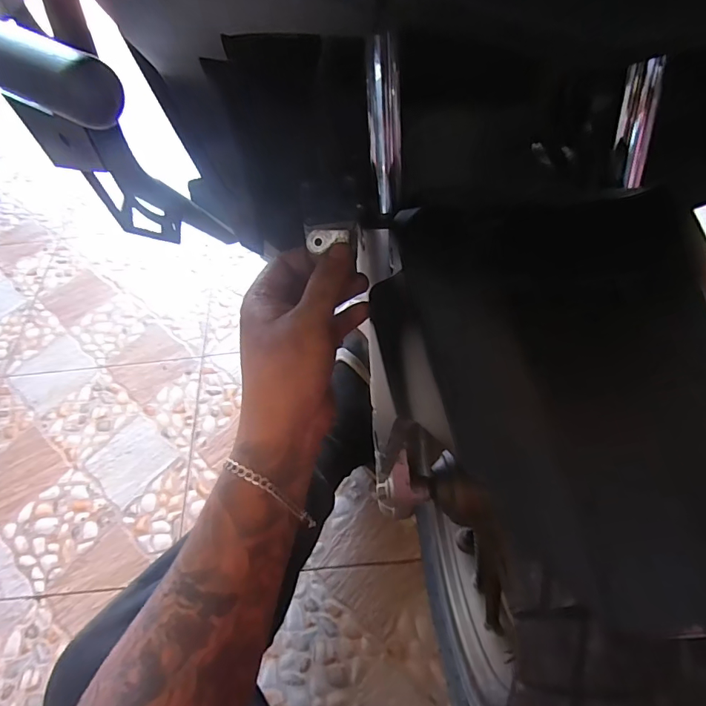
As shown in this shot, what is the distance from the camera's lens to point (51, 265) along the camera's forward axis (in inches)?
41.63

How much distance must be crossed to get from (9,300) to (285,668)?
0.956m

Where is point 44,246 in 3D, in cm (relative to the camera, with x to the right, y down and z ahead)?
(-74.4, -25.7, 108.7)

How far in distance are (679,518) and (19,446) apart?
97.2cm

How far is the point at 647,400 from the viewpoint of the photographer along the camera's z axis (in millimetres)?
220

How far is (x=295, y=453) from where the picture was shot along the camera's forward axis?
10.54 inches

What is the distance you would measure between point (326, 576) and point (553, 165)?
23.98 inches

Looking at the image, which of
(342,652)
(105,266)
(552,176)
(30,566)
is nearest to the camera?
(552,176)

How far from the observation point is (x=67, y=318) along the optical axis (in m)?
0.964

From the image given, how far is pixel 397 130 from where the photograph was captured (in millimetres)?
312

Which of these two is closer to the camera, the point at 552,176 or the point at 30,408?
the point at 552,176

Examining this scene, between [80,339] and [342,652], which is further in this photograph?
[80,339]

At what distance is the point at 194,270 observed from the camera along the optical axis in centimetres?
101.1

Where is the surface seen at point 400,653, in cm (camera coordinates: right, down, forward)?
(6.5, 40.6, 60.8)

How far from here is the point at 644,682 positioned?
0.626 feet

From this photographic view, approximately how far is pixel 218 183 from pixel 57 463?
27.27 inches

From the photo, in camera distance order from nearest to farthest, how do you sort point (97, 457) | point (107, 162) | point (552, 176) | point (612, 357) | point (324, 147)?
point (612, 357) < point (324, 147) < point (107, 162) < point (552, 176) < point (97, 457)

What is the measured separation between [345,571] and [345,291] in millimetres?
517

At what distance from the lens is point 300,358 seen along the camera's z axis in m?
0.262

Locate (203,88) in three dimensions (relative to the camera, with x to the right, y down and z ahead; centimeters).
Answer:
(-9.1, -16.2, 27.5)

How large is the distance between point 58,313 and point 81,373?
7.43 inches

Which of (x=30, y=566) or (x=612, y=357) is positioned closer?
(x=612, y=357)

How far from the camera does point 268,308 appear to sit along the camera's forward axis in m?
0.285
